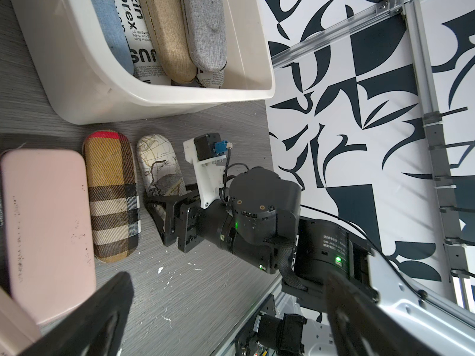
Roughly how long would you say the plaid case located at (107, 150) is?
15.4 centimetres
